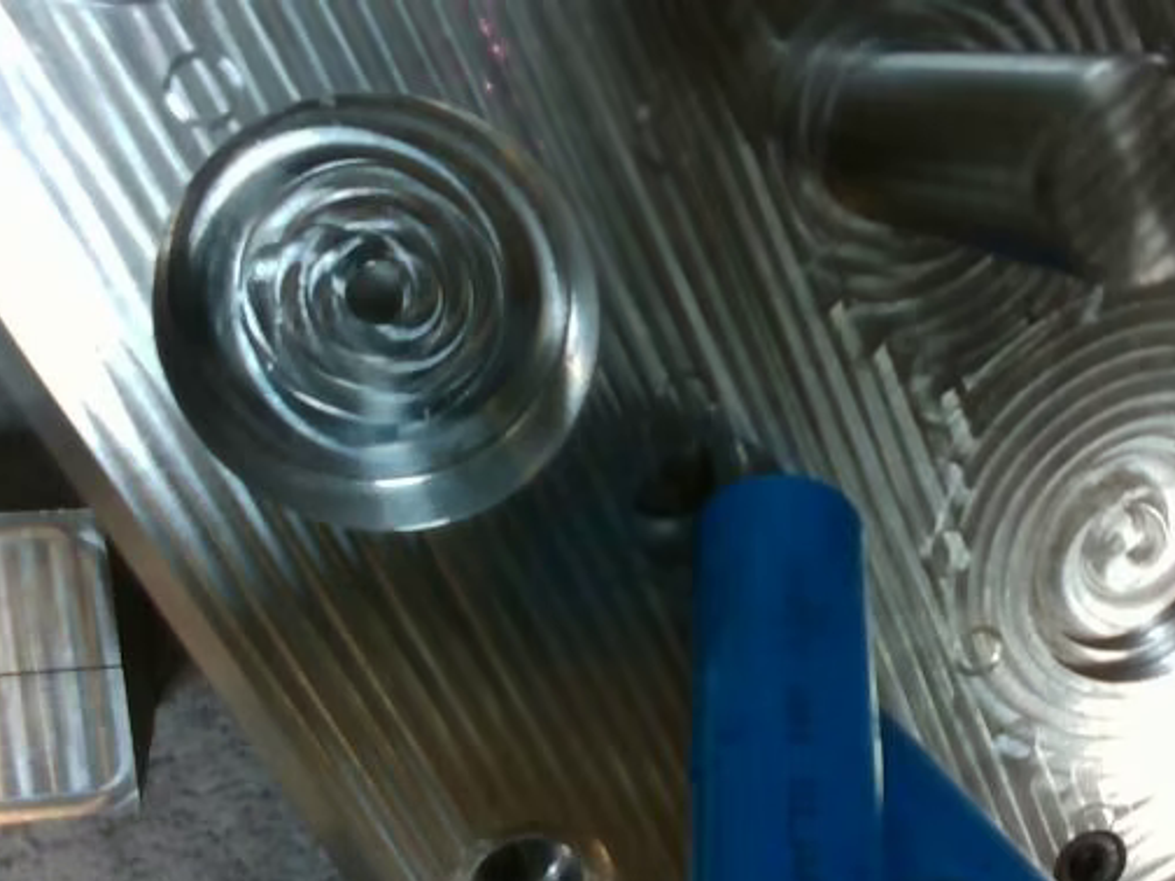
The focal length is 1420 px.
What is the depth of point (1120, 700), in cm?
17.7
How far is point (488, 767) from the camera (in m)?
0.155
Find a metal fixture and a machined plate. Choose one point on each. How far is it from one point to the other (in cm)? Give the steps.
Metal fixture: at (378, 308), depth ≈ 14.1 cm
Machined plate: at (1150, 513), depth ≈ 17.0 cm
Gap across the image ≈ 8.7 cm
Depth gap = 17.0 - 14.1 = 2.9 cm
Total distance = √(gap across the image² + depth gap²) = √(8.7² + 2.9²) = 9.2 cm
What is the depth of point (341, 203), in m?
0.134
